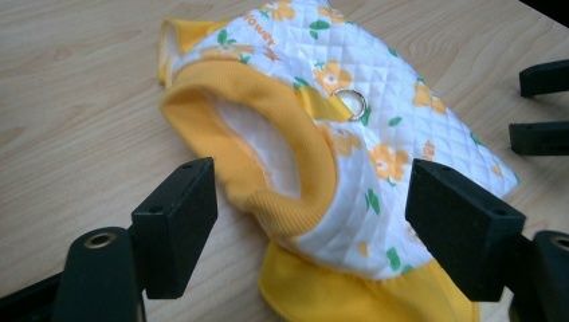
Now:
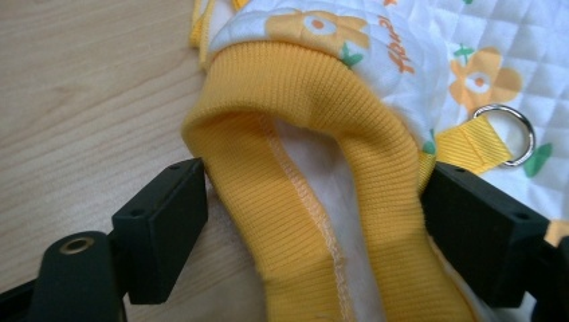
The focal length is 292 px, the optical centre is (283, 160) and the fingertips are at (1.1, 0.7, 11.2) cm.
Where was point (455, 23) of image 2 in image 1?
[312, 50]
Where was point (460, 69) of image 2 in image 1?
[320, 73]
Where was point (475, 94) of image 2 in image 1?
[330, 85]
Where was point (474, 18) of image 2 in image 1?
[321, 46]
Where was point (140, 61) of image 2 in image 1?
[125, 87]
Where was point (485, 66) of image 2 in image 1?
[332, 70]
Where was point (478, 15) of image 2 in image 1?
[322, 44]
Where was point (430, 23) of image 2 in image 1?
[298, 51]
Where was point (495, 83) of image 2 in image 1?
[339, 79]
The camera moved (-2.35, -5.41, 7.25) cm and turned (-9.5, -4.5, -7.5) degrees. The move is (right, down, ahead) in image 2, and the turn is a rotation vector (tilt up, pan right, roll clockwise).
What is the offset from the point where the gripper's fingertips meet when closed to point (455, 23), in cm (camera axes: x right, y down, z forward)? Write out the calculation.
In image 1: (312, 50)
Lens distortion: small
Corrected for the turn = (312, 50) rotated by (9.5, 4.5, 7.5) degrees = (358, -4)
Parallax in x = 358 - 455 = -97 px
Pixels from centre = 358 - 283 = 75 px
Depth = (focal length * move right - pixels from centre * move ahead) / parallax = (292 * (-2.35) - 75 * 7.25) / (-97) = (-686.2 - 543.75) / (-97) = -1229.95 / (-97) = 12.7 cm
Right of the camera = (x - centre x) * depth / focal length = (455 - 283) * 12.7 / 292 = 7.5 cm
Down from the camera = (y - centre y) * depth / focal length = (23 - 160) * 12.7 / 292 = -6.0 cm
Offset = (right, down, depth) - fingertips = (7.5, -6.0, 12.7) - (1.1, 0.7, 11.2) = (6.4, -6.7, 1.5) cm
Between the fingers? no
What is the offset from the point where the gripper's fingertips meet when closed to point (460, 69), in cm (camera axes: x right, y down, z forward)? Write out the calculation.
In image 1: (320, 73)
Lens distortion: small
Corrected for the turn = (320, 73) rotated by (9.5, 4.5, 7.5) degrees = (362, 23)
Parallax in x = 362 - 460 = -98 px
Pixels from centre = 362 - 283 = 79 px
Depth = (focal length * move right - pixels from centre * move ahead) / parallax = (292 * (-2.35) - 79 * 7.25) / (-98) = (-686.2 - 572.75) / (-98) = -1258.95 / (-98) = 12.8 cm
Right of the camera = (x - centre x) * depth / focal length = (460 - 283) * 12.8 / 292 = 7.8 cm
Down from the camera = (y - centre y) * depth / focal length = (69 - 160) * 12.8 / 292 = -4.0 cm
Offset = (right, down, depth) - fingertips = (7.8, -4.0, 12.8) - (1.1, 0.7, 11.2) = (6.7, -4.7, 1.6) cm
Between the fingers? no
